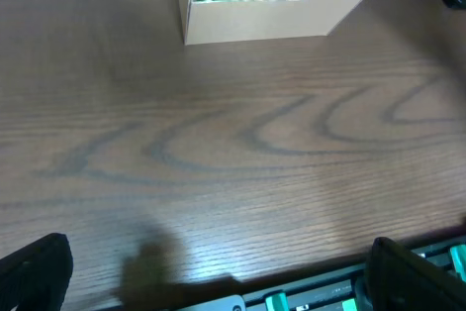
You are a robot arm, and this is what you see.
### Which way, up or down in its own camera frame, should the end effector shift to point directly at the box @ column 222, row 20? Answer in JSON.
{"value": "up"}

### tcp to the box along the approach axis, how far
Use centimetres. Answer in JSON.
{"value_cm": 29.3}

